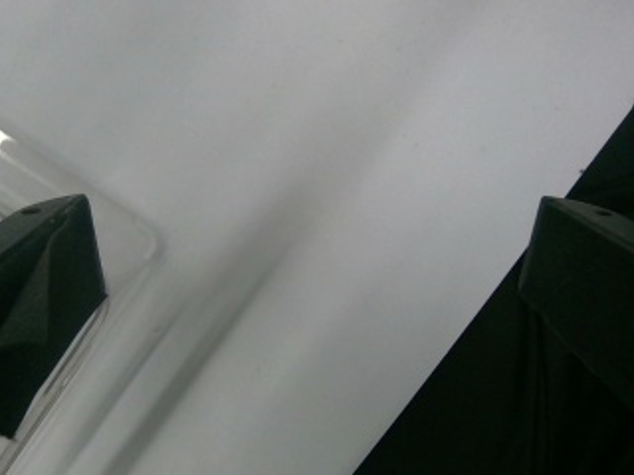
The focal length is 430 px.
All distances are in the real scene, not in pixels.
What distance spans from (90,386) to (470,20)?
21.3cm

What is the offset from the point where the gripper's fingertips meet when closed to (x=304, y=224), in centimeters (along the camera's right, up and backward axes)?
(-0.4, 0.1, -6.8)

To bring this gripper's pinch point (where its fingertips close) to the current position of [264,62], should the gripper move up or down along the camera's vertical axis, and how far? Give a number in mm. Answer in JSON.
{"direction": "up", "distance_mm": 62}

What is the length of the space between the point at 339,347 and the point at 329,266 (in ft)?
0.119

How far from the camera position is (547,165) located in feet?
0.628

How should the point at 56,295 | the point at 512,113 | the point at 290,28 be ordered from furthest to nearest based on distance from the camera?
the point at 512,113, the point at 290,28, the point at 56,295

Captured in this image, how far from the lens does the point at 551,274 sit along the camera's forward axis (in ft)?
0.287

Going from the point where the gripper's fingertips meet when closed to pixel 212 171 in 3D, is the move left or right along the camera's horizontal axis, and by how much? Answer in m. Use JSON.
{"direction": "left", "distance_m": 0.039}

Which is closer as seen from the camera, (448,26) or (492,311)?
(448,26)

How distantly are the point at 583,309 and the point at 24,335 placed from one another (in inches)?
3.72

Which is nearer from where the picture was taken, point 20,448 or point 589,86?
point 20,448

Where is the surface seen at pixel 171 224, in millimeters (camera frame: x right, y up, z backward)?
(-57, 5, -165)

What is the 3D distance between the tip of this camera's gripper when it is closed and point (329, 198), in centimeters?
6.9

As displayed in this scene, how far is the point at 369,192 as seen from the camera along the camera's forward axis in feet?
0.586

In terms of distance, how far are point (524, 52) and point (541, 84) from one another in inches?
0.61

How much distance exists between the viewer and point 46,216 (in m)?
0.072

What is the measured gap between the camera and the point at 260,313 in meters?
0.178

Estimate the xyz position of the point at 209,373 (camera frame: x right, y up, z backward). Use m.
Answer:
(-0.045, -0.057, -0.177)

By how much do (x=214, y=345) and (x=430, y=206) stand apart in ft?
0.353

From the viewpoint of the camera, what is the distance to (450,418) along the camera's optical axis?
0.207 m

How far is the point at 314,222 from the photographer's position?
176 millimetres

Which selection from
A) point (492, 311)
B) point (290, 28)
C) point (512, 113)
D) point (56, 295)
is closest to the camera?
point (56, 295)

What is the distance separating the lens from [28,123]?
0.150 m

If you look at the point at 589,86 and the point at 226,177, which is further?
the point at 589,86

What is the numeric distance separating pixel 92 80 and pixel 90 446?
14.6 cm

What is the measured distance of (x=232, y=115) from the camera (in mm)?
164

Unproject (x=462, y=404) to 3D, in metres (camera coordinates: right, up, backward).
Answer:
(0.069, -0.080, -0.209)
